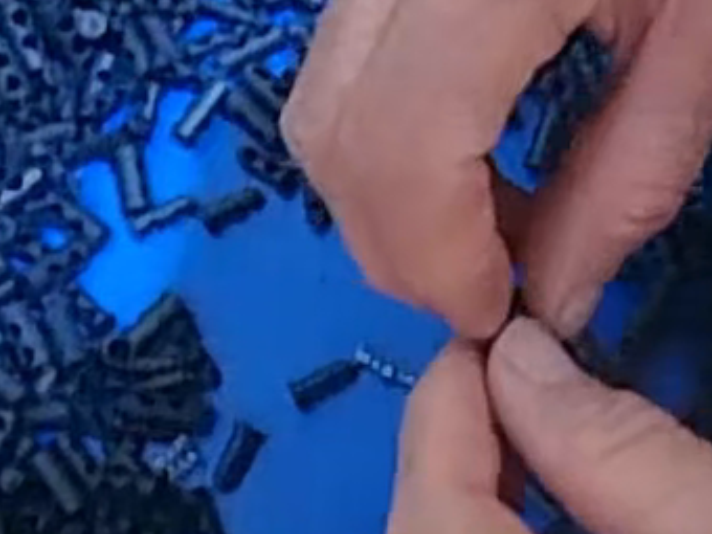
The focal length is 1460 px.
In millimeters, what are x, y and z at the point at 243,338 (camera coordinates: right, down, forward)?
(-28, 18, 373)

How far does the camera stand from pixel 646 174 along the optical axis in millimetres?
242

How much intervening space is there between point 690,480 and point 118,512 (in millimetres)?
175

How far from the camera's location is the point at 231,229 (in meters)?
0.380

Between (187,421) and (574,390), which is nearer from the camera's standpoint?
(574,390)

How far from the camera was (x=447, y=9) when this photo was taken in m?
0.212

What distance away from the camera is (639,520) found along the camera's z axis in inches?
8.94

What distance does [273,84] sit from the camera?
384 millimetres

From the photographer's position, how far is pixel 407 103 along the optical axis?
0.213 metres

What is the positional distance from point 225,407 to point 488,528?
0.156 meters

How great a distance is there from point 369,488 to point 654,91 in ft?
0.500

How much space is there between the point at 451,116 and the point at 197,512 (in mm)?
177

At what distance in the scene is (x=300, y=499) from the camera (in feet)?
1.179

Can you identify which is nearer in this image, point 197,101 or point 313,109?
point 313,109

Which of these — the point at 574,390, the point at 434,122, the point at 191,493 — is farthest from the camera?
the point at 191,493

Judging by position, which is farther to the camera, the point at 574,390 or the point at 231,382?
the point at 231,382

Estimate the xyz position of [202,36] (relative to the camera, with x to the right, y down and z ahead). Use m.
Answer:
(-0.041, -0.062, 0.395)

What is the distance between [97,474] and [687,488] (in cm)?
18.0

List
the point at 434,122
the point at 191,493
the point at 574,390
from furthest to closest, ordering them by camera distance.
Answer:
the point at 191,493, the point at 574,390, the point at 434,122

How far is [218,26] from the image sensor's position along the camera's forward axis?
39.5 cm

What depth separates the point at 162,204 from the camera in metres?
0.383

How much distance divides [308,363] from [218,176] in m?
0.056

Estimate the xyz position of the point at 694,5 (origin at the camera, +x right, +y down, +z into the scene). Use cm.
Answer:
(5.4, -4.2, 22.9)
